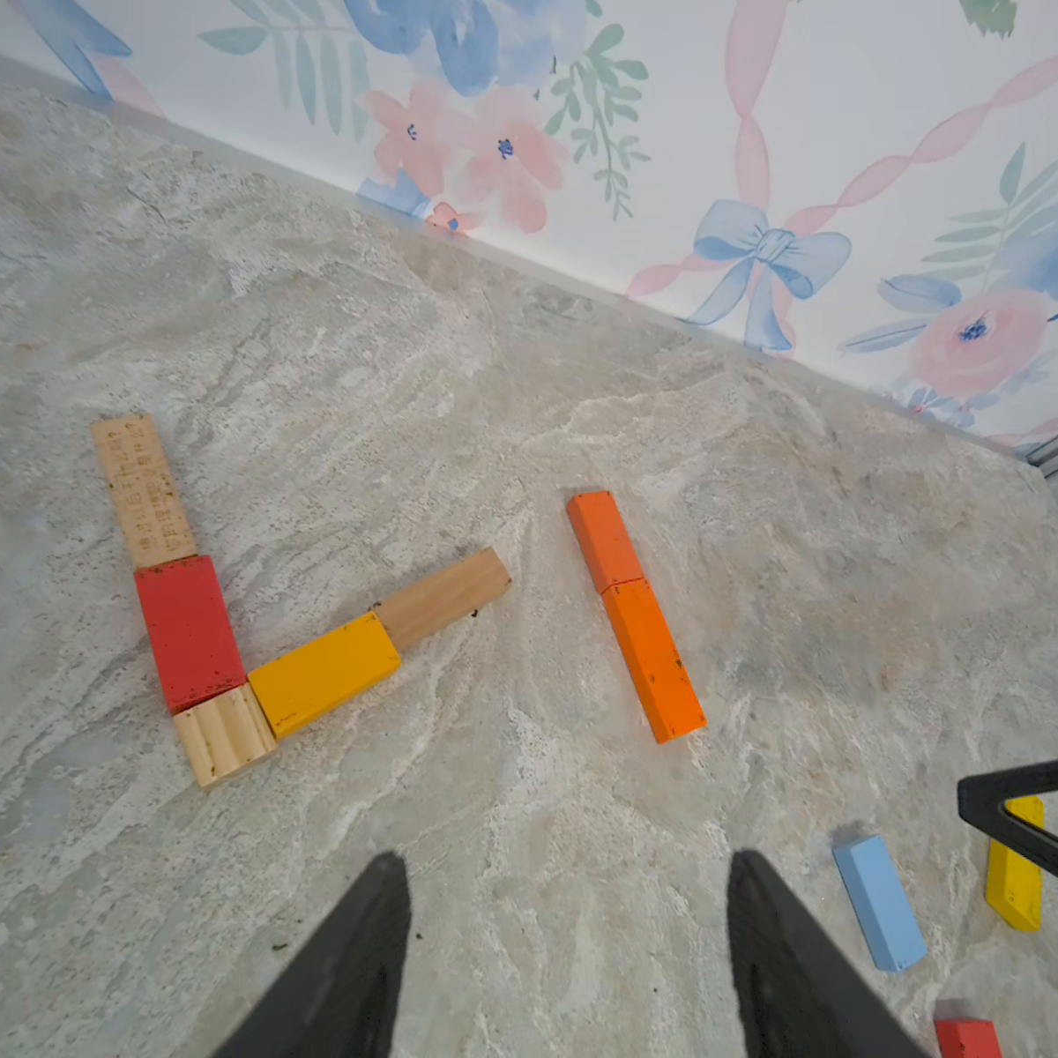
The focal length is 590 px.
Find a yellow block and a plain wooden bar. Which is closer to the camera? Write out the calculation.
Yellow block: pixel (326, 674), depth ≈ 26.8 cm
Plain wooden bar: pixel (445, 596), depth ≈ 31.1 cm
Depths: 26.8 < 31.1
Answer: yellow block
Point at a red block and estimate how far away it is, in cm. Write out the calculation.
Position in the image: (189, 633)
Endpoints: (170, 562), (209, 700)
Span in pixels = √((209 − 170)² + (700 − 562)²) = 143 px
Real span ≈ 6.1 cm
Depth = focal length × real span ÷ span in pixels = 590 × 6.1 ÷ 143 = 25.2 cm
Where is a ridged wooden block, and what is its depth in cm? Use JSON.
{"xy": [222, 748], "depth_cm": 24.0}
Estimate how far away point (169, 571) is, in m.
0.260
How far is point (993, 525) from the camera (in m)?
0.619
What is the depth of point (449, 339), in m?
0.409
